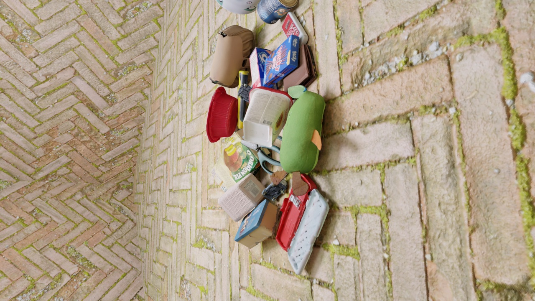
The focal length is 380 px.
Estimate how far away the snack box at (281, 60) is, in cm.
101.9
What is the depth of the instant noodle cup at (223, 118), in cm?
129.7
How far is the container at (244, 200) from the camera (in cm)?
111.3
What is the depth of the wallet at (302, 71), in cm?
98.2
